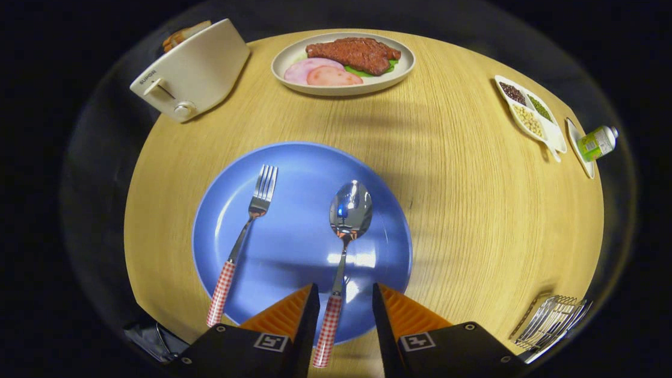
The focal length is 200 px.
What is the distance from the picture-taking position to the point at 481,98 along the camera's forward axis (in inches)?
7.77

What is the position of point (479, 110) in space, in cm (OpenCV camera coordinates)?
(18.9, -12.9, 19.3)

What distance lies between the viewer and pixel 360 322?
13.3 cm

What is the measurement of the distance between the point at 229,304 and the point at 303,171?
180mm

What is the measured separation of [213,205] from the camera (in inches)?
7.14

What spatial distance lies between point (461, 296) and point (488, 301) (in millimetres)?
46

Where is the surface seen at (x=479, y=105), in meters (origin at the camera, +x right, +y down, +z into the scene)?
(0.193, -0.141, 0.195)

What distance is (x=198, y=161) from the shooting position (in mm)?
227

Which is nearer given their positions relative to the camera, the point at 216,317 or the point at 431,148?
the point at 216,317

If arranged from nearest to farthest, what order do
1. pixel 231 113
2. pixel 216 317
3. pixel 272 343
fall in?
pixel 272 343, pixel 216 317, pixel 231 113

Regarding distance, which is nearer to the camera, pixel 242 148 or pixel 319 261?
pixel 319 261

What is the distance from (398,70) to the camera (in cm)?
21.3

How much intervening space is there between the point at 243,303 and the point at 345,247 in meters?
0.133

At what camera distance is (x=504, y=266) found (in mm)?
143

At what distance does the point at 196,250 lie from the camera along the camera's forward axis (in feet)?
0.531

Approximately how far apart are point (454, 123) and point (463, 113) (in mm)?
29

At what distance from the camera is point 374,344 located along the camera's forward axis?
5.61 inches
